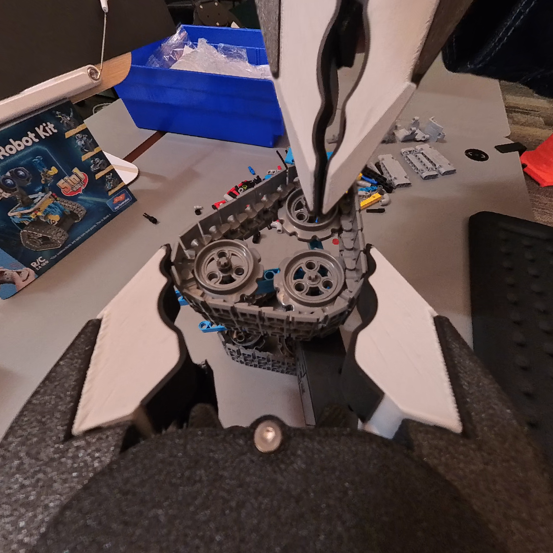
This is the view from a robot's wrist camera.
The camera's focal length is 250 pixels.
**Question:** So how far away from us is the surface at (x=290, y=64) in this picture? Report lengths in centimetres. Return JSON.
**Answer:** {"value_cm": 11.0}

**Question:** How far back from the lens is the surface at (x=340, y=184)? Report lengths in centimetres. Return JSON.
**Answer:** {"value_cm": 12.6}

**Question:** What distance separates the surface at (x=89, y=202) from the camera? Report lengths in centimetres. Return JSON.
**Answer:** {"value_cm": 30.4}

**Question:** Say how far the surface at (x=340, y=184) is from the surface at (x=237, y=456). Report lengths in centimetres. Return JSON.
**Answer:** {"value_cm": 11.7}

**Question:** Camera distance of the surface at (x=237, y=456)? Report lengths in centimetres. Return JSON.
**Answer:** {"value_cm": 4.9}

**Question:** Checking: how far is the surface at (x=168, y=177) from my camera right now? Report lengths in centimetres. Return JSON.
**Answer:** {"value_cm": 38.3}

